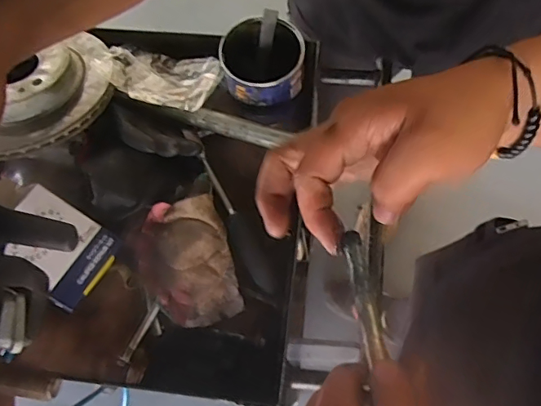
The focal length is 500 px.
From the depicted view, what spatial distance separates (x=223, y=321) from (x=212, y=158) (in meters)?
0.21

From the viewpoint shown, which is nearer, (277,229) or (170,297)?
(277,229)

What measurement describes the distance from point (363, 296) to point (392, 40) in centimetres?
52.1

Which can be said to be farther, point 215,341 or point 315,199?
point 215,341

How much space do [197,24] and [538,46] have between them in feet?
5.91

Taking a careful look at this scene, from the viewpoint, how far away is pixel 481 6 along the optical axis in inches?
23.90

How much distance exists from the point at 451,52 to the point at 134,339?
544 mm

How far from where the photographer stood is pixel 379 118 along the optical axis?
250 millimetres

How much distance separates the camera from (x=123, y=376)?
54.0 cm

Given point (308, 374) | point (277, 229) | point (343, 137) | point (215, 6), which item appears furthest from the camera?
point (215, 6)

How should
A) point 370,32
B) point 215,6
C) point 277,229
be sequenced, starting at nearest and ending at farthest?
1. point 277,229
2. point 370,32
3. point 215,6

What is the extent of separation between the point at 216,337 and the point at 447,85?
388 millimetres

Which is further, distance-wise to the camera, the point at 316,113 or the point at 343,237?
the point at 316,113

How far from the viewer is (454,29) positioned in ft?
2.10

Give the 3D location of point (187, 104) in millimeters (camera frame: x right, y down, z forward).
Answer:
(-101, -119, 599)

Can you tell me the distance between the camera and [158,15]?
73.67 inches

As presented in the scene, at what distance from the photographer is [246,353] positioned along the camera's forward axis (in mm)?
540

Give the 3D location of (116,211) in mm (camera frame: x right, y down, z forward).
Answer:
(-177, 10, 569)

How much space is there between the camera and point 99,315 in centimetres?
56.8

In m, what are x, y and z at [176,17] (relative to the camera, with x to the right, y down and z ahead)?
(-0.357, -0.705, 1.888)

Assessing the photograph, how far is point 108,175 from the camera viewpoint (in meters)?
0.56

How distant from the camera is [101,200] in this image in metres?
0.57

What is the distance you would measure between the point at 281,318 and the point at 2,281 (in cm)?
32.5
